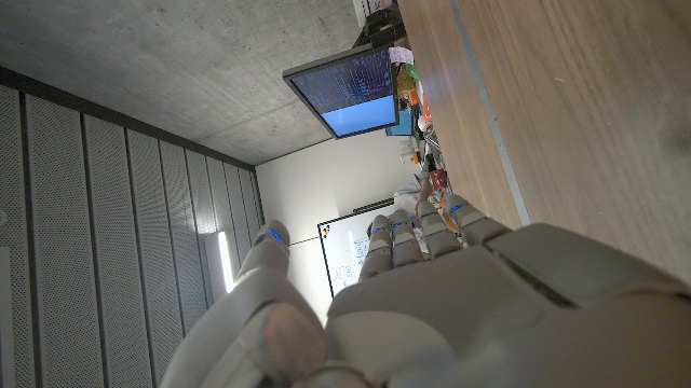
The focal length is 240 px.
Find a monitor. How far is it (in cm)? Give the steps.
Position in the image: (348, 91)
Edges: (307, 105), (396, 81)
Span in pixels = sqrt((396 - 307)**2 + (105 - 81)**2) = 92 px
Real span ~ 36.3 cm
Distance from the camera = focal length * real span / span in pixels = 240 * 36.3 / 92 = 94.7 cm
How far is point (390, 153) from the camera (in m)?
2.258
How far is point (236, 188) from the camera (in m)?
2.267
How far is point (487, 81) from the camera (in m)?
0.246
